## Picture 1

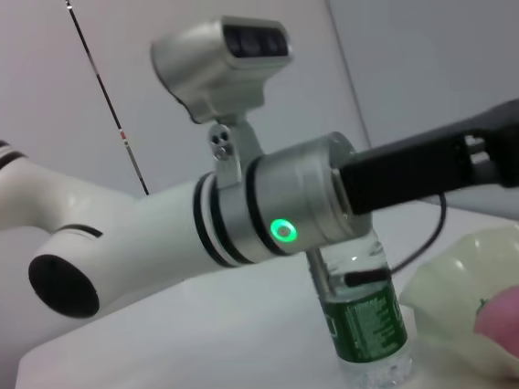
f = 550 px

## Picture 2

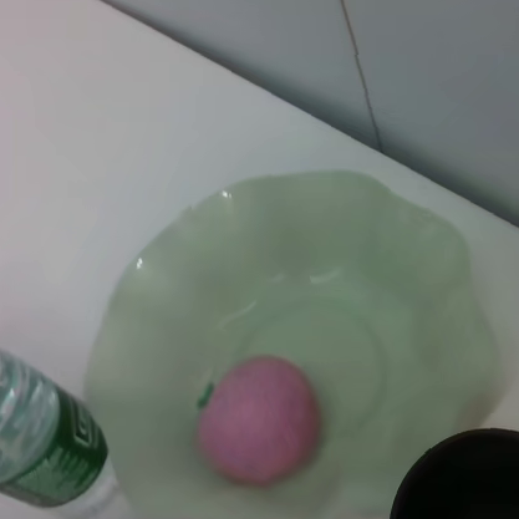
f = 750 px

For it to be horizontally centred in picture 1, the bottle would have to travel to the left.
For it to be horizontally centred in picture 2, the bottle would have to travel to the right.
